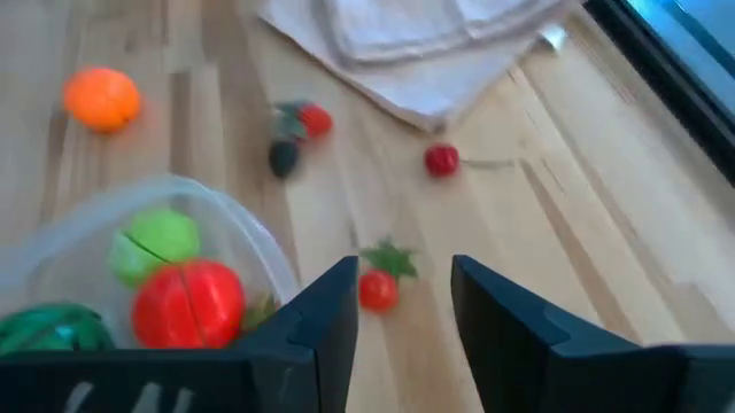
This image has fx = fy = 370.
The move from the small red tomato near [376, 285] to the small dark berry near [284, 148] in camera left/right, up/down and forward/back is 6.8 centimetres to the left, 9.1 centimetres up and 4.8 centimetres forward.
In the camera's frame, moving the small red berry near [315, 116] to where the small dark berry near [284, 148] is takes 2.1 centimetres to the left, 2.6 centimetres down and 1.0 centimetres back.
